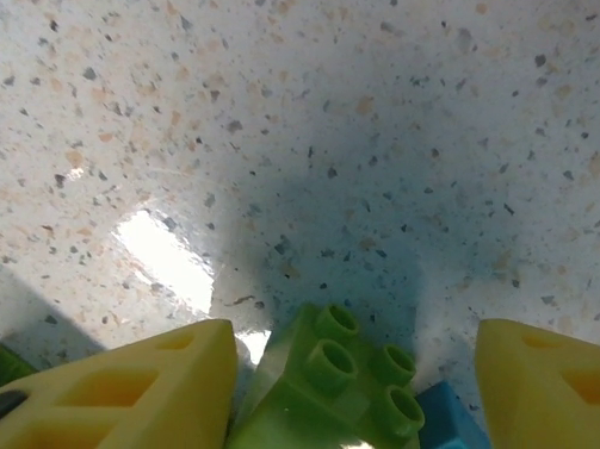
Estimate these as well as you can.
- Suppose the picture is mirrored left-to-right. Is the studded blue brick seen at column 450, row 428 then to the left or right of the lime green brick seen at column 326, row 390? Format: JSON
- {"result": "left"}
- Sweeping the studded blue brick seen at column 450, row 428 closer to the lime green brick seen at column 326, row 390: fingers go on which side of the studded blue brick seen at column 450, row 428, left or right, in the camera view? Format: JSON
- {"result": "right"}
